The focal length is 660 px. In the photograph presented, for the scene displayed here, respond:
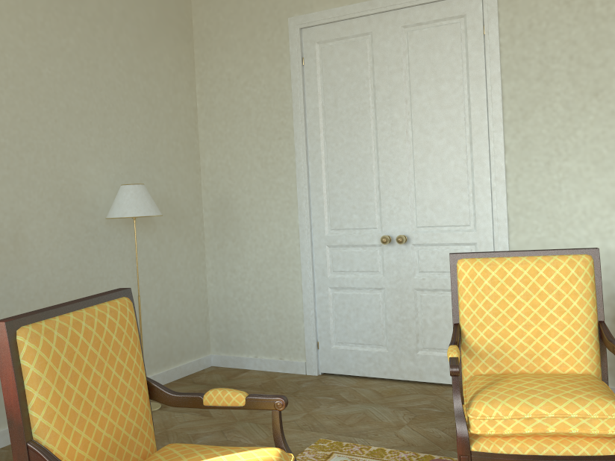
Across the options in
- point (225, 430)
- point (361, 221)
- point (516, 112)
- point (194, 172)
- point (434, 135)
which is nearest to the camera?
point (225, 430)

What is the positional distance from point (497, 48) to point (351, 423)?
2.61 metres

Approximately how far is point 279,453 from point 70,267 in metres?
2.79

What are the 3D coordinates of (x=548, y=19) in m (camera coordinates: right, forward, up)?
(1.56, 4.23, 1.37)

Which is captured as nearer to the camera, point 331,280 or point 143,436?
point 143,436

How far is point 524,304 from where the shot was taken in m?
2.98

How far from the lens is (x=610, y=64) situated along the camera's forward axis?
4070 mm

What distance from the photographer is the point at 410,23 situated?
4.70 meters

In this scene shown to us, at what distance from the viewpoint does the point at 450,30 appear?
4.57 m

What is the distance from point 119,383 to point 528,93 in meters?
3.30

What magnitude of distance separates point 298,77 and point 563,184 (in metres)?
2.14

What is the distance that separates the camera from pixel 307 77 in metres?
5.14

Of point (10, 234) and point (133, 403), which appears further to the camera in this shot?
point (10, 234)

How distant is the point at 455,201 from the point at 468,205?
0.09 m

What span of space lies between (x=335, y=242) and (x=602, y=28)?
2350mm

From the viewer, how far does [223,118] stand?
5.55m

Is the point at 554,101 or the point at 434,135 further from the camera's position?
the point at 434,135

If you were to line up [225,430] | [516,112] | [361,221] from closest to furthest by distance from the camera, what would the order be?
[225,430] → [516,112] → [361,221]

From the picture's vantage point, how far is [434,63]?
4.64m

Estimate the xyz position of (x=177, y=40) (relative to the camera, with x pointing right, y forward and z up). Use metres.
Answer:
(-1.08, 5.47, 1.58)

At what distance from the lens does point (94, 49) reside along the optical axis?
185 inches

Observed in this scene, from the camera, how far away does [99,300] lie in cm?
219

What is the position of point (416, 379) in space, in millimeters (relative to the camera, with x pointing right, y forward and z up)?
(798, 4847, -1086)
